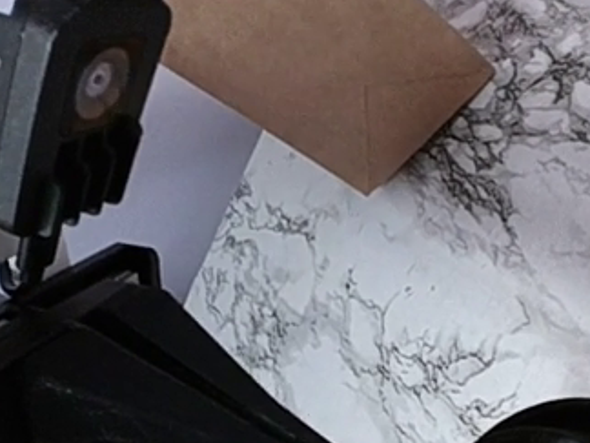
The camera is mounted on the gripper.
please estimate depth for the surface at [104, 414]
Roughly is fine.

about 12 cm

What's the distance from my viewpoint to the surface at [416, 33]? Roughly is fine.

about 34 cm

What's the length of the vector from the surface at [48, 243] to the surface at [519, 112]? Roughly is fine.

about 28 cm

How far from the camera would you say the surface at [39, 37] is? Roughly is fine.

about 10 cm

Which is more close to camera, the surface at [321, 214] or the surface at [530, 130]?

the surface at [530, 130]

At what distance from the camera does the surface at [48, 243] appear? Roughly is fine.

about 13 cm

What's the depth of the surface at [519, 112] in this frame? Roughly is fine.

about 34 cm

